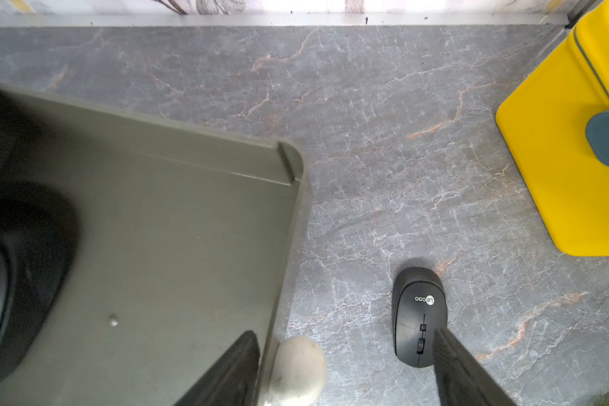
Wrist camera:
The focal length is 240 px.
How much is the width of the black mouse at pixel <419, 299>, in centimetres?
5.8 cm.
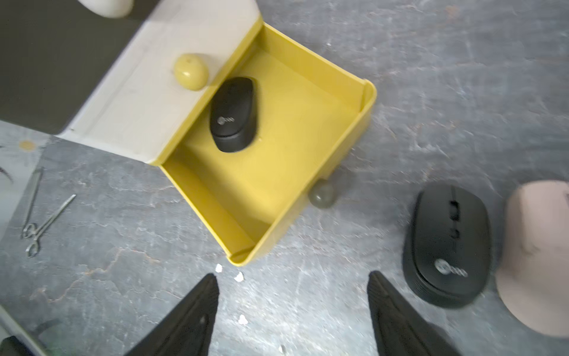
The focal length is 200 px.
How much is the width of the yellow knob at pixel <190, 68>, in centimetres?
2.7 cm.
